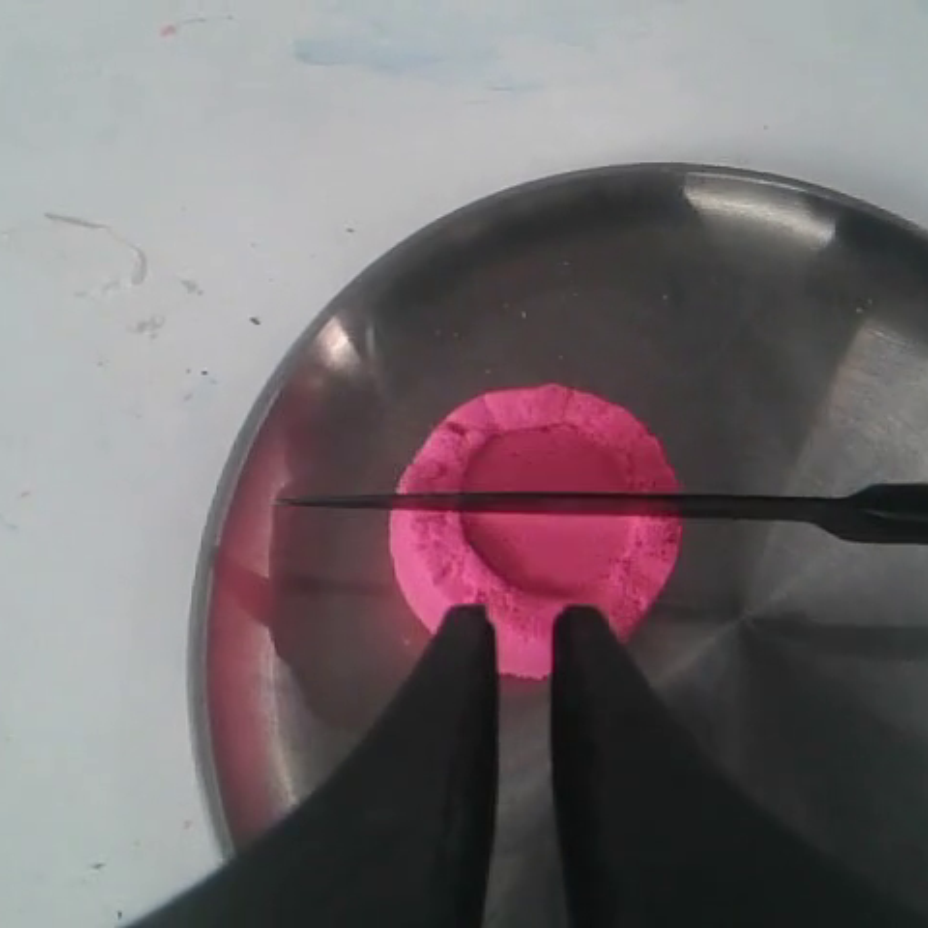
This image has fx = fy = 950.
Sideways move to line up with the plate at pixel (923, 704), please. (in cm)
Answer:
10.2 right
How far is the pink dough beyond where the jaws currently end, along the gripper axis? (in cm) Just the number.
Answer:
10.8
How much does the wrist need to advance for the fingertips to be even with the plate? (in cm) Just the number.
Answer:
10.2
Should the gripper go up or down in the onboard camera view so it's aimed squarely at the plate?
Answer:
down
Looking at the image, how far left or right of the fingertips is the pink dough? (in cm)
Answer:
0.7 right
